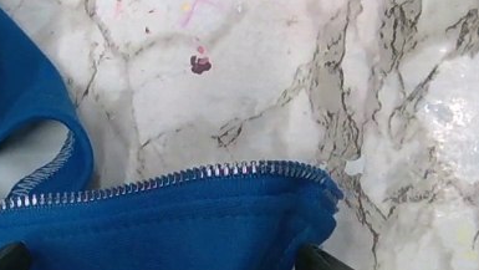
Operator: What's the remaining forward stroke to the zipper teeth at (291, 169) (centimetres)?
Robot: Around 1.3 centimetres to go.
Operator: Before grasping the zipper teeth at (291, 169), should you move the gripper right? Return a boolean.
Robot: true
